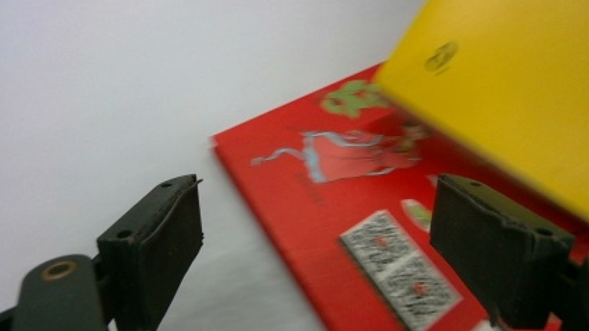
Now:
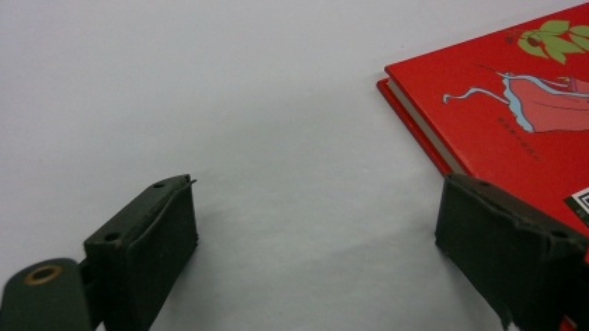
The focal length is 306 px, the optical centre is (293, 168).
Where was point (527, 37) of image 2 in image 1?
[330, 97]
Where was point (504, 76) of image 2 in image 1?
[307, 135]
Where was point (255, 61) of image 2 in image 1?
[105, 139]
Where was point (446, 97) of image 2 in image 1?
[258, 160]
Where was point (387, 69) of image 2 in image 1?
[212, 138]
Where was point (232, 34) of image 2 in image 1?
[85, 115]
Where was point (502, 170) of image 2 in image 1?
[293, 221]
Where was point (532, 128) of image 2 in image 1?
[322, 179]
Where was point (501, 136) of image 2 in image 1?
[296, 190]
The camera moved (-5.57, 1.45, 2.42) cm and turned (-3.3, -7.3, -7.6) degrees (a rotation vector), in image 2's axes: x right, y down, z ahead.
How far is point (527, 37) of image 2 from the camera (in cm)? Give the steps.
In image 1: (330, 97)
Lens distortion: small
Without the rotation = (330, 97) rotated by (3.3, 7.3, 7.6) degrees = (382, 84)
Shift in x = 382 - 527 = -145 px
Pixels from centre = 382 - 293 = 89 px
Depth = (focal length * move right - pixels from centre * move ahead) / shift = (306 * (-5.57) - 89 * 2.42) / (-145) = (-1704.42 - 215.38) / (-145) = -1919.8 / (-145) = 13.2 cm
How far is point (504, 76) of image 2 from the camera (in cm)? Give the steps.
In image 1: (307, 135)
Lens distortion: small
Without the rotation = (307, 135) rotated by (3.3, 7.3, 7.6) degrees = (352, 121)
Shift in x = 352 - 504 = -152 px
Pixels from centre = 352 - 293 = 59 px
Depth = (focal length * move right - pixels from centre * move ahead) / shift = (306 * (-5.57) - 59 * 2.42) / (-152) = (-1704.42 - 142.78) / (-152) = -1847.2 / (-152) = 12.2 cm
